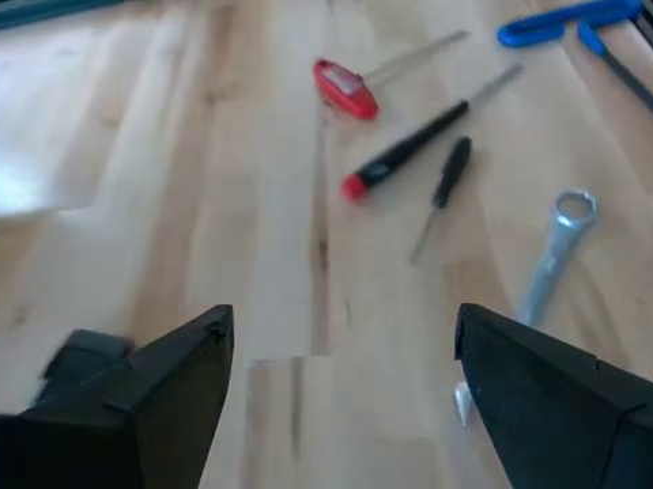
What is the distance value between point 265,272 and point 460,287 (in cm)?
10.9

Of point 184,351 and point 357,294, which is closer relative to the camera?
point 184,351

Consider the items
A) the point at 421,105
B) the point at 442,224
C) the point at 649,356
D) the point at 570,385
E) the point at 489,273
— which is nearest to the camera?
the point at 570,385

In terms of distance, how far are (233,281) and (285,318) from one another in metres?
0.04

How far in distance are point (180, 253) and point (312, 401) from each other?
12.9 centimetres

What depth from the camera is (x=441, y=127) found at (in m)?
0.29

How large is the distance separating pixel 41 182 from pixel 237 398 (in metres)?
0.26

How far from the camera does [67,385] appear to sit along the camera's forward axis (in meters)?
0.22

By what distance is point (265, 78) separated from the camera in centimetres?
37.0

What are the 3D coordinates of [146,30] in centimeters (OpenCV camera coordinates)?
(-19.1, -22.7, 45.9)

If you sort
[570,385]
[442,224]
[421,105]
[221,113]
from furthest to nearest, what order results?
1. [221,113]
2. [421,105]
3. [442,224]
4. [570,385]

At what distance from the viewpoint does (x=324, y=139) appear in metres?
0.31

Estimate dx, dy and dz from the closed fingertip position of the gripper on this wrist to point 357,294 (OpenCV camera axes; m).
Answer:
(0.010, 0.007, 0.130)

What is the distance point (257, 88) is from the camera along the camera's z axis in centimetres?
36.3

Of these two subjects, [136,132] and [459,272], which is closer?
[459,272]

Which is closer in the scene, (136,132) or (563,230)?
(563,230)

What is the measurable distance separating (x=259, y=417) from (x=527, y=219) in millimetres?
178

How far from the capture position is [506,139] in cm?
28.6

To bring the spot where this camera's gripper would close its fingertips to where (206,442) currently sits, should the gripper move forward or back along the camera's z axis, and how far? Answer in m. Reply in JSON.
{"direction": "back", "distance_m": 0.024}

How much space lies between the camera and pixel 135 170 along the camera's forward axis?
33.2cm

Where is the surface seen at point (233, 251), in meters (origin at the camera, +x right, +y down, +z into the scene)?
(-0.058, 0.005, 0.271)

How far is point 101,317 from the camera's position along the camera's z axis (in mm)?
259

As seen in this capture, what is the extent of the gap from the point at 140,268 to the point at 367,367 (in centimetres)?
15.7

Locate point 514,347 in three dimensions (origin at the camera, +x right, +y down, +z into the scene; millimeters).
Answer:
(35, 19, 83)

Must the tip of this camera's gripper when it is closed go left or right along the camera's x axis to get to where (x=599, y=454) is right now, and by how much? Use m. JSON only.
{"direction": "right", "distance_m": 0.033}

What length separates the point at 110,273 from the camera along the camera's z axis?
0.909ft

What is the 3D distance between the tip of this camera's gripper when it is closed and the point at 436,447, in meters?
0.11
